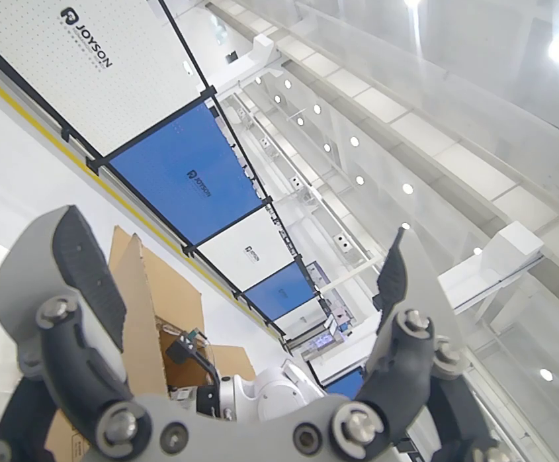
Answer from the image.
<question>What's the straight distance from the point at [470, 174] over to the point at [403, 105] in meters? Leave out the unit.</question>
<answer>2.71</answer>
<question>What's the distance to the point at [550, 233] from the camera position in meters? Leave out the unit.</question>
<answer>6.94</answer>
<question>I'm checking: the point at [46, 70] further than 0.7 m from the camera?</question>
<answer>Yes</answer>
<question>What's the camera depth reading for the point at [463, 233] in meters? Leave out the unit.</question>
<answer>8.65</answer>
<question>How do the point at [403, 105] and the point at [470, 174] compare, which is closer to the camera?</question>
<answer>point at [470, 174]</answer>
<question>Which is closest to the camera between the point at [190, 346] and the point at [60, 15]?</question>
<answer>point at [190, 346]</answer>
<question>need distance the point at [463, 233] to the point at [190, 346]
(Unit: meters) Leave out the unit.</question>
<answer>9.49</answer>
